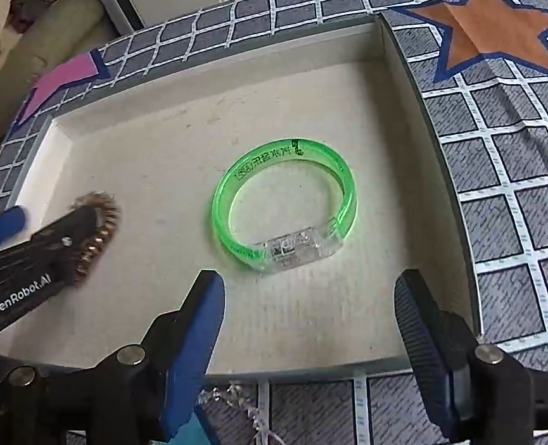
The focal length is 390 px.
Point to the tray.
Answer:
(404,79)

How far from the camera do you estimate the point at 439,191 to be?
16.1 centimetres

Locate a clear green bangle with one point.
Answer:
[284, 206]

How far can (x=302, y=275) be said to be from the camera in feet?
0.60

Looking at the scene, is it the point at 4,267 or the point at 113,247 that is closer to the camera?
the point at 4,267

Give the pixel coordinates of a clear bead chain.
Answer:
(249, 440)

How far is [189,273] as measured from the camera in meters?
0.20

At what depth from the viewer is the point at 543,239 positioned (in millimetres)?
152

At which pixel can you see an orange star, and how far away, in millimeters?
[496,35], 227 millimeters

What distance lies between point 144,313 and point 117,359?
5.10 inches

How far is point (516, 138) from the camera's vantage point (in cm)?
18.3

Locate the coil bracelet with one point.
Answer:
[100,231]

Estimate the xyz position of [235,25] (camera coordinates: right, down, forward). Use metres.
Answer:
(-0.039, -0.185, 0.335)

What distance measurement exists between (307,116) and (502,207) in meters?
0.13

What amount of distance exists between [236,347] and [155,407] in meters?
0.11

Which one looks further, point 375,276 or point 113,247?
point 113,247

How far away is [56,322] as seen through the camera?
21.8cm

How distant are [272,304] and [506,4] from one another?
0.29 m

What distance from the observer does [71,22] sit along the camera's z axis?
835 millimetres

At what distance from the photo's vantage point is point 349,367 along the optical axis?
0.13m

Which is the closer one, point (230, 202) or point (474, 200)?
point (474, 200)

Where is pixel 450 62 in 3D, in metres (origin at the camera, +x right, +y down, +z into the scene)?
(0.118, -0.106, 0.226)
